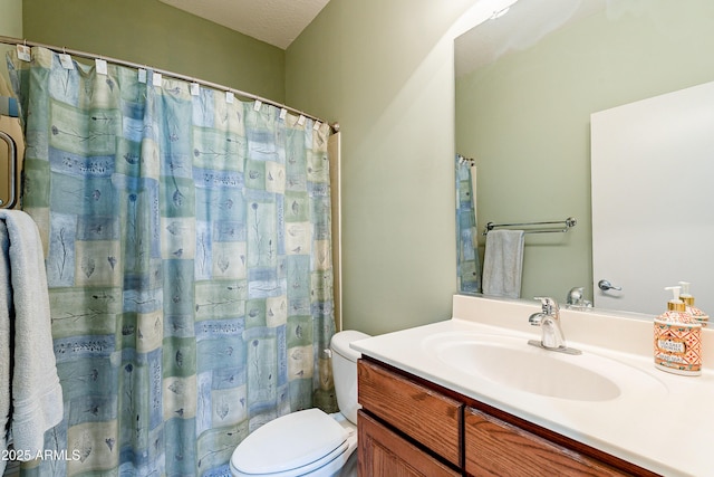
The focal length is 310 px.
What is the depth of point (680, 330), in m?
0.693
